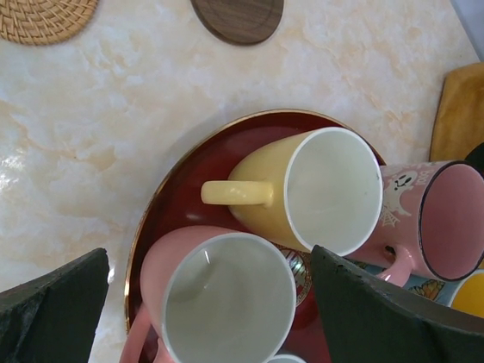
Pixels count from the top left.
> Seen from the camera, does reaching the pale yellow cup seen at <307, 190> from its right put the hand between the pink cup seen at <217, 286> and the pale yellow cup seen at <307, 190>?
No.
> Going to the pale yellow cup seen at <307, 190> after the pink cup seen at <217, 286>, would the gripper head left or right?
Right.
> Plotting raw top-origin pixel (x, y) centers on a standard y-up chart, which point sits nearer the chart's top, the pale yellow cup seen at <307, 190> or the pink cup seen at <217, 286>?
The pink cup.
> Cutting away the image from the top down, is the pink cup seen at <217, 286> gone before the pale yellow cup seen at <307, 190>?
No.
